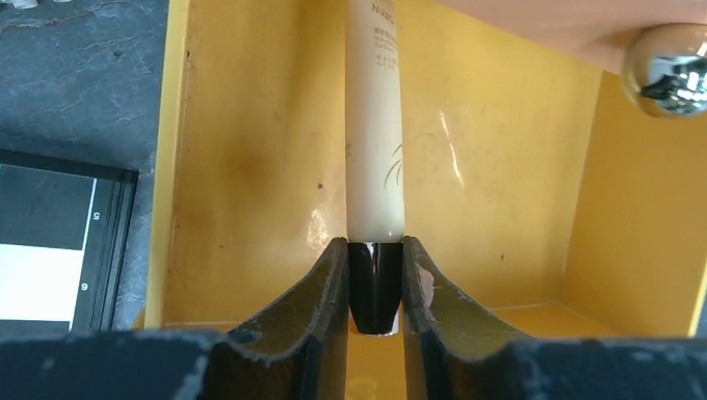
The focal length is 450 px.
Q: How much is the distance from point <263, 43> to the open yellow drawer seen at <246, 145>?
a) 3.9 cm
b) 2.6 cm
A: a
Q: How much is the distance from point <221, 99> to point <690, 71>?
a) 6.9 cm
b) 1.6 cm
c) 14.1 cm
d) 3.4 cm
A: c
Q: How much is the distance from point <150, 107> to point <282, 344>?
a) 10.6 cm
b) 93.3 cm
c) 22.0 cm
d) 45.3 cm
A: c
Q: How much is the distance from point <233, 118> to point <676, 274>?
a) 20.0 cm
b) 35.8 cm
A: a
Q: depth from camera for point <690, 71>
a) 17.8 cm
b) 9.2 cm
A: b
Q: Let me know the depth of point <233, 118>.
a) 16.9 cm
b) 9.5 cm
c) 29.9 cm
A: a
